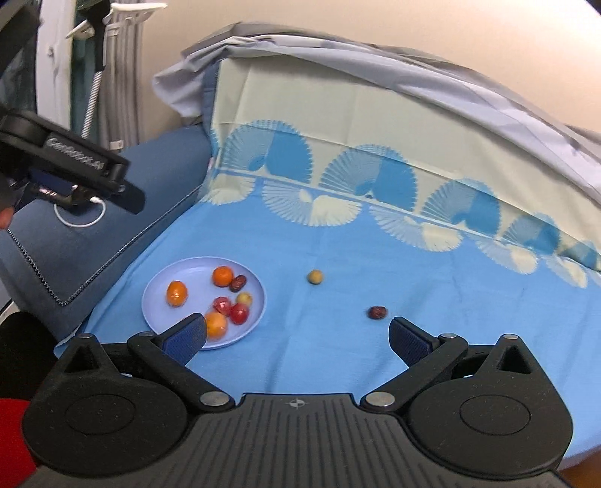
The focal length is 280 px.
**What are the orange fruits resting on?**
A round, pale purple plate

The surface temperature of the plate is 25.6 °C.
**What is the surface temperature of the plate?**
The plate's surface temperature is 25.6 °C.

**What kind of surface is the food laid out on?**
It is laid out on a blue and cream cloth with a shell-like fan pattern.

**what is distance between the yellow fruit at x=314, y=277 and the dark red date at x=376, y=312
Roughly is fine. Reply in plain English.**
About 131 millimetres, straight-line.

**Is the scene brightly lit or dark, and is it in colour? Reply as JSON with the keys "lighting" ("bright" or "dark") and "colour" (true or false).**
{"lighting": "bright", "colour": true}

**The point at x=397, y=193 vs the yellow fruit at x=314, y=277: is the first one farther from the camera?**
yes

